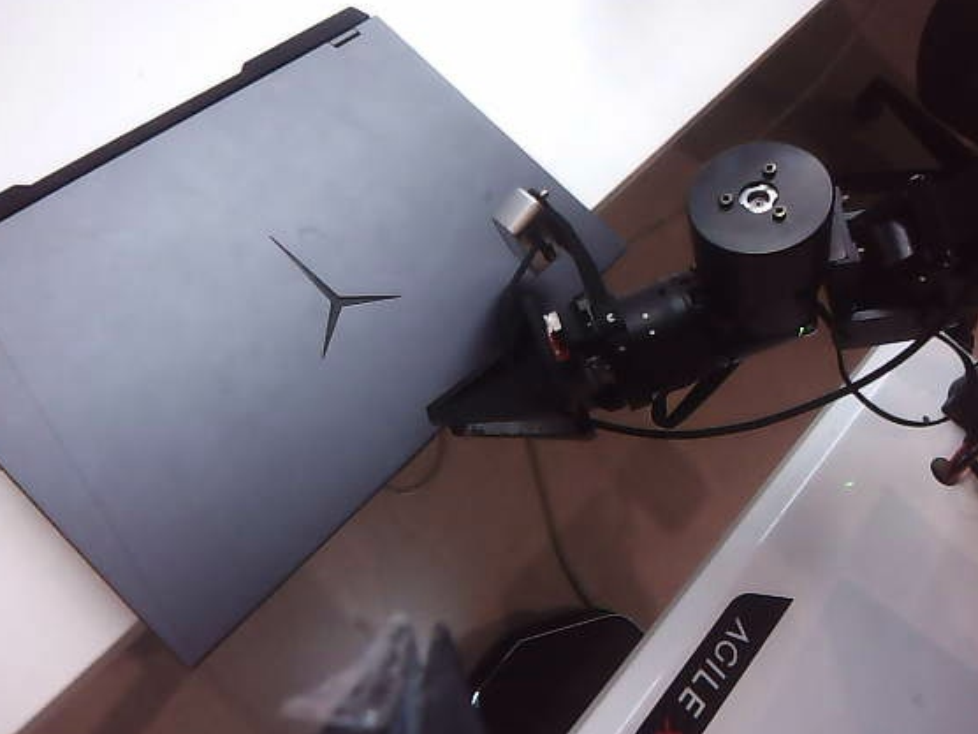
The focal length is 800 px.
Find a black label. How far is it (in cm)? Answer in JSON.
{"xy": [715, 669], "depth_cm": 44.5}
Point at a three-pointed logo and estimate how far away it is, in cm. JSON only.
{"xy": [338, 301], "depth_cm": 47.0}
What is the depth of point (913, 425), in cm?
55.7
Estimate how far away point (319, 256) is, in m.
0.480
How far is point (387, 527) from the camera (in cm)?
117.8
